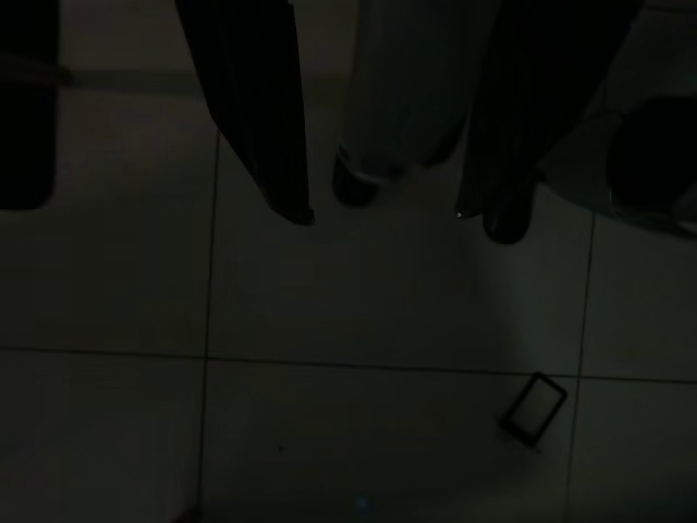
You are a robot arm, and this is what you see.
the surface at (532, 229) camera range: 67.1 cm.
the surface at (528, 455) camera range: 69.0 cm.
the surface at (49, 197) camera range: 64.0 cm.
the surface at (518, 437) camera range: 68.7 cm.
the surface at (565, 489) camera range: 69.7 cm.
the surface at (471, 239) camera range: 66.3 cm.
